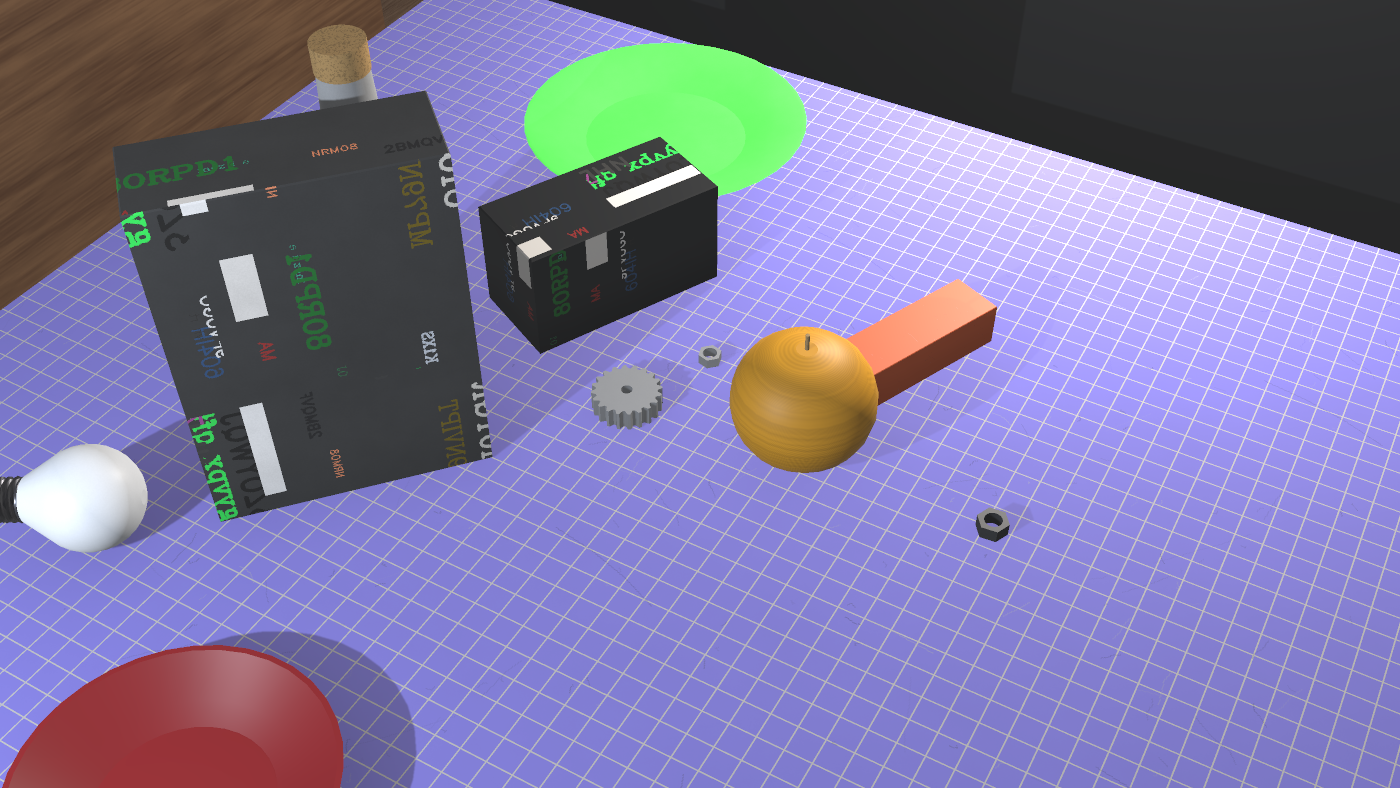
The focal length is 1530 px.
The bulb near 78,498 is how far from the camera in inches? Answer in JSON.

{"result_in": 31.5}

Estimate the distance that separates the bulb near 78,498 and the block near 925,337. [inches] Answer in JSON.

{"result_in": 19.1}

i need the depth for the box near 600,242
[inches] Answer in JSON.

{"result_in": 36.4}

